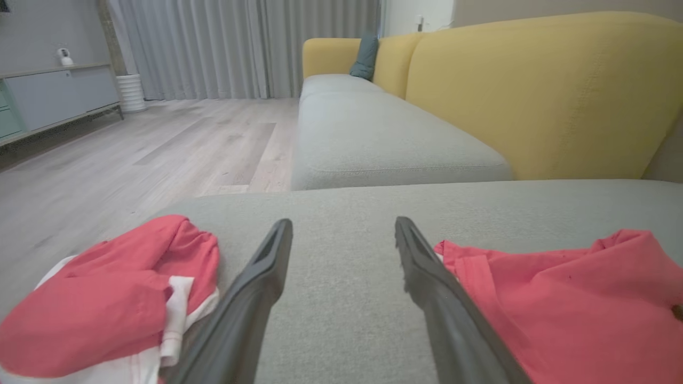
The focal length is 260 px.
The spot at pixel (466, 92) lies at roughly 92.5 cm from the camera.
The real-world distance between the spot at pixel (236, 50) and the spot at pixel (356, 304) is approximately 383.3 cm.
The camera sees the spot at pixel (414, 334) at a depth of 20.8 cm.
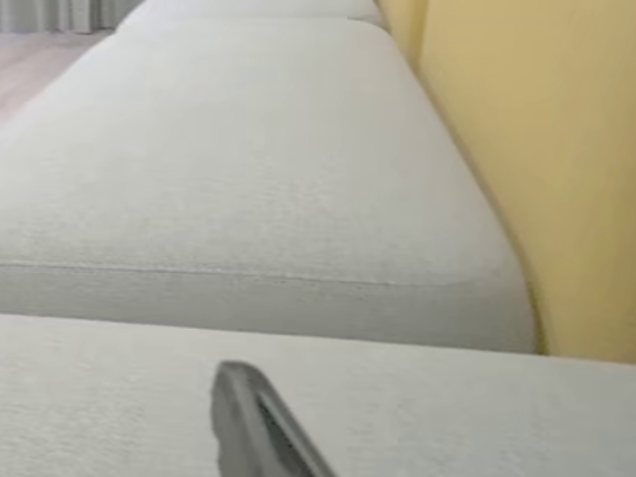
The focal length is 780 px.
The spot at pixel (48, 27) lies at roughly 373.2 cm from the camera.
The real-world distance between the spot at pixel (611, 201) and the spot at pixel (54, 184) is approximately 43.9 cm.
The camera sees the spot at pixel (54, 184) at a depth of 71.2 cm.
